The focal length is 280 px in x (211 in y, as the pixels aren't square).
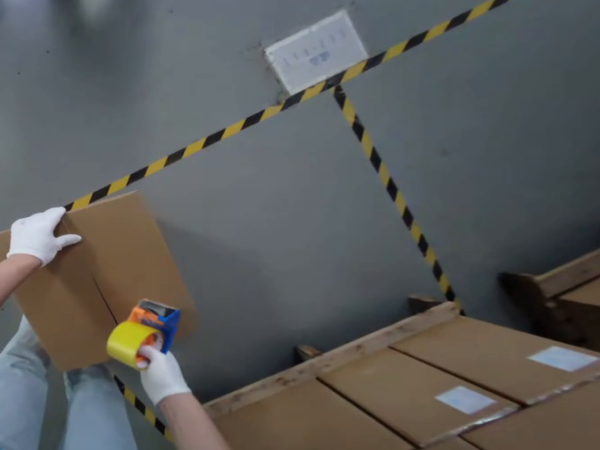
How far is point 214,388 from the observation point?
118.6 cm

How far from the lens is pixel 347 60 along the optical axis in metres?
1.32

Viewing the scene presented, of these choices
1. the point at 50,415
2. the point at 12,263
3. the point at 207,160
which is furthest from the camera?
the point at 207,160

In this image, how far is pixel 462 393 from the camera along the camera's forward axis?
55.09 inches

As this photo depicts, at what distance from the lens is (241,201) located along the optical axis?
117.9cm

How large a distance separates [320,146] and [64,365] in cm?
127.7

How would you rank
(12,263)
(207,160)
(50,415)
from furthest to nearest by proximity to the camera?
(207,160) > (50,415) > (12,263)

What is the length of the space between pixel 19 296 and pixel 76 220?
24.8 centimetres

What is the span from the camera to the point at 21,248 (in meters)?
0.33

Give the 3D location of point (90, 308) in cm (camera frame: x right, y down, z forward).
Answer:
(-34.0, 21.9, 46.1)

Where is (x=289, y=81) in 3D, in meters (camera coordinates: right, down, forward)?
(-0.030, -0.631, 1.205)

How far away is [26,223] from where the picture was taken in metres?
0.36

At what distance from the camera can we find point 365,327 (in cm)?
176.3

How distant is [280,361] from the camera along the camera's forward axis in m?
1.43

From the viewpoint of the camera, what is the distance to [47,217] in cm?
38.3

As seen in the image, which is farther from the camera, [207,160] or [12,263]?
[207,160]

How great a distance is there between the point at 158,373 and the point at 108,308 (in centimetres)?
18.6

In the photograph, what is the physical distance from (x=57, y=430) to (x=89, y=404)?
0.09 meters

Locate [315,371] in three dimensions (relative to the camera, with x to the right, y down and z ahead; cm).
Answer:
(9.3, 80.0, 142.9)

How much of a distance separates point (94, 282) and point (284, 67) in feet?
3.68

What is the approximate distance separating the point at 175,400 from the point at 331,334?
128.7cm
